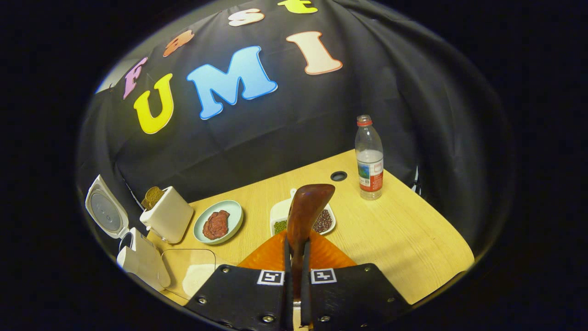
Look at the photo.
Input: Can you tell how far the bean dish located at (324,222) is from the camera? Use a full sentence.
Output: In camera coordinates, the bean dish located at (324,222) has a depth of 316 millimetres.
Input: Can you tell how far the wooden spoon located at (304,211) is from the camera? Use a full sentence.
Output: In camera coordinates, the wooden spoon located at (304,211) has a depth of 96 millimetres.
Input: Can you tell how far pixel (267,63) is from the camera? Use a full sentence.
Output: In camera coordinates, pixel (267,63) has a depth of 442 millimetres.
Input: Can you tell how far pixel (347,208) is from the camera? Use a full sentence.
Output: In camera coordinates, pixel (347,208) has a depth of 338 millimetres.
Input: Can you tell how far pixel (343,226) is from the camera? Use a full sentence.
Output: In camera coordinates, pixel (343,226) has a depth of 292 millimetres.
Input: Can you tell how far pixel (263,233) is from the camera? Use a full sentence.
Output: In camera coordinates, pixel (263,233) has a depth of 344 millimetres.
Input: distance from camera to pixel (318,221)? Use a full sentence.
Output: Pixel (318,221) sits 322 millimetres from the camera.
Input: Estimate how far from the lens pixel (344,67) is. Use a full sentence.
Output: In camera coordinates, pixel (344,67) has a depth of 464 millimetres.
